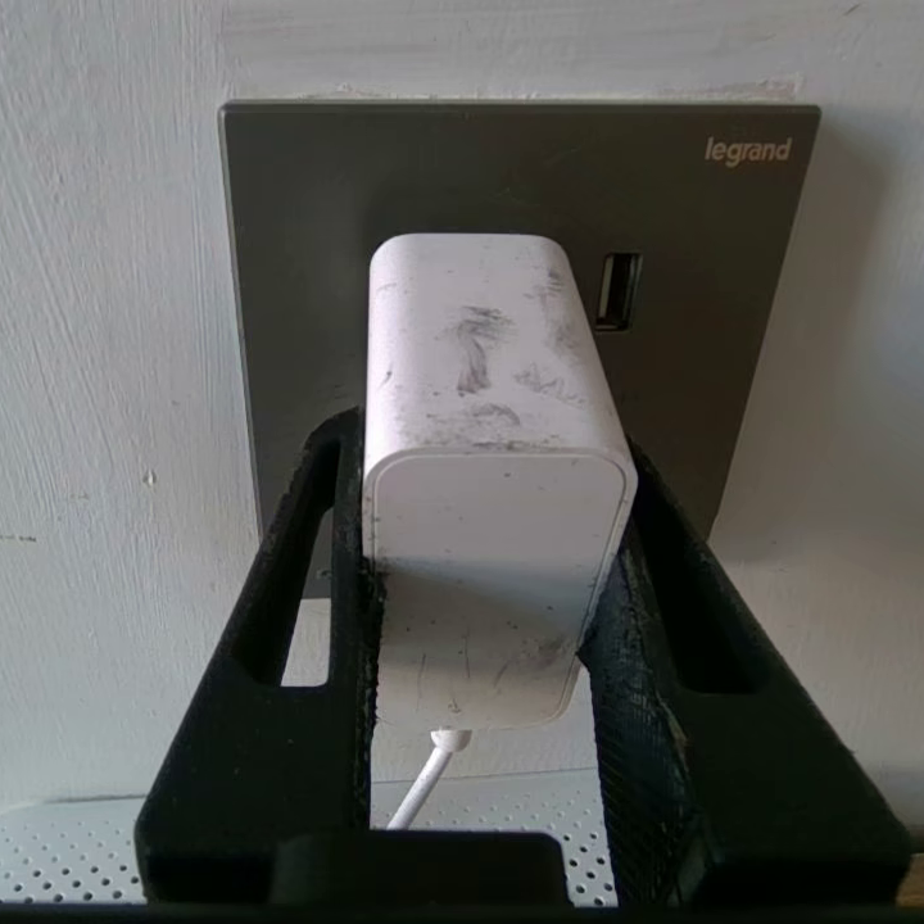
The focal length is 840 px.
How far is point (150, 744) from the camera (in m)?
0.193
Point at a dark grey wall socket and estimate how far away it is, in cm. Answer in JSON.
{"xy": [656, 184], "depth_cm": 12.8}
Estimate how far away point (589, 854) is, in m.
0.195
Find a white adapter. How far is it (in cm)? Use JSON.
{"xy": [496, 451], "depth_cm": 9.1}
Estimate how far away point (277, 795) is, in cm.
7.0
